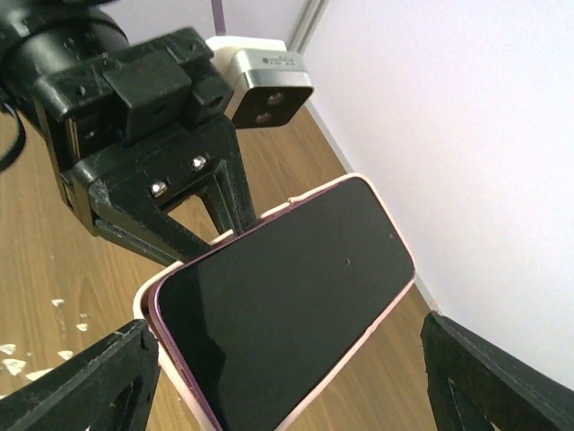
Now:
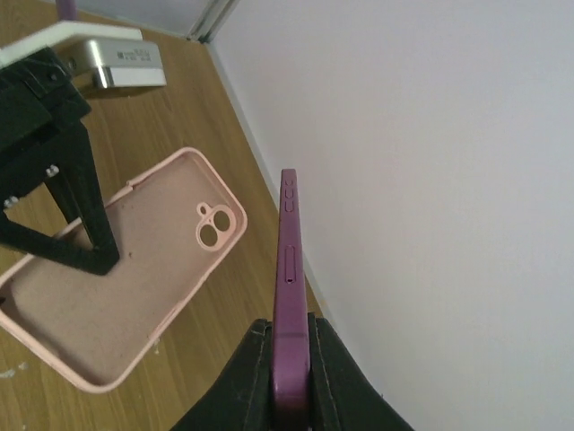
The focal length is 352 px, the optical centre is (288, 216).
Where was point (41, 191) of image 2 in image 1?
[174, 215]
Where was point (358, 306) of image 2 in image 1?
[472, 302]
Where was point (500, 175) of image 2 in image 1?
out of view
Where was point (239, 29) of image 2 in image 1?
[316, 57]
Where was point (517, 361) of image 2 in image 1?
out of view
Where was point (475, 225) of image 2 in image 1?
out of view
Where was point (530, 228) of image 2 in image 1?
out of view
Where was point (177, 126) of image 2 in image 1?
[272, 150]
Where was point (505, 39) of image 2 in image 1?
out of view
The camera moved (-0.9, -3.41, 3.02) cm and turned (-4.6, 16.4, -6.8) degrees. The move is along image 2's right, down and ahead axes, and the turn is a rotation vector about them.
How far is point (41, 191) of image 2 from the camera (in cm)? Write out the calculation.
Same point in image 1: (174, 215)
Lens distortion: small
Corrected for the turn = (174, 215) rotated by (4.6, -16.4, 6.8) degrees = (50, 162)
Parallax in y = 162 - 191 = -29 px
Pixels from centre = 162 - 216 = -54 px
Depth = (focal length × move down - pixels from centre × move ahead) / parallax = (352 × (-3.41) - (-54) × 3.02) / (-29) = (-1200.32 - (-163.08)) / (-29) = -1037.24 / (-29) = 35.8 cm
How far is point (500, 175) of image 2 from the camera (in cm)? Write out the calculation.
Same point in image 1: out of view, so can't triangulate
Depth by eye ≈ 38.6 cm
